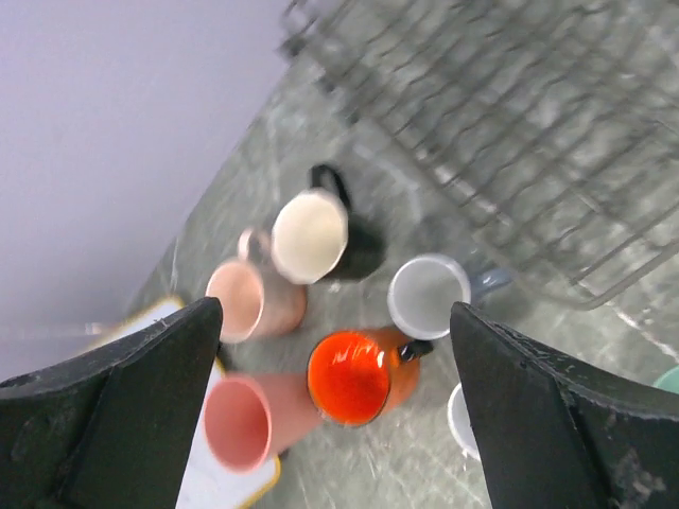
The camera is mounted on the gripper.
Along the camera's viewing axis, how much farther is pixel x=151, y=141 than pixel x=544, y=110 (cm)?
=> 12.3 centimetres
Tell me the distance from the viewpoint to pixel x=170, y=215. Give it in cm.
=> 62.8 centimetres
What depth does the camera see pixel x=281, y=49 at (cm)?
=> 54.0 centimetres
closest to cam between pixel x=250, y=248 and pixel x=67, y=302?
=> Pixel x=250, y=248
In this photo, does pixel x=416, y=207 lie less than 64 centimetres from the point the shot was taken from? (Y/N)
=> Y
